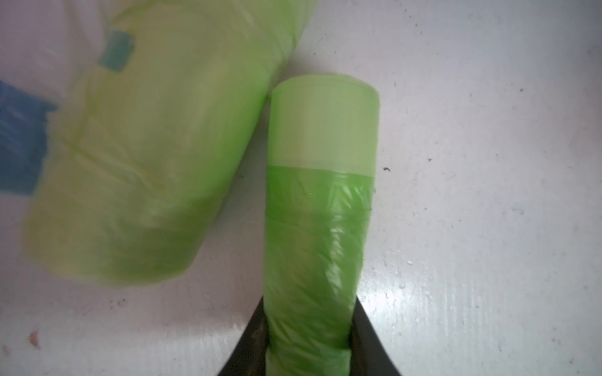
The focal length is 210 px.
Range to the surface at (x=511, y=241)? 123 mm
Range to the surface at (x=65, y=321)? 98 mm
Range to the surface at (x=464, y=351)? 122 mm
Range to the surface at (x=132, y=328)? 102 mm
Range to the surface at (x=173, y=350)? 104 mm
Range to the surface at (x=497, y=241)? 122 mm
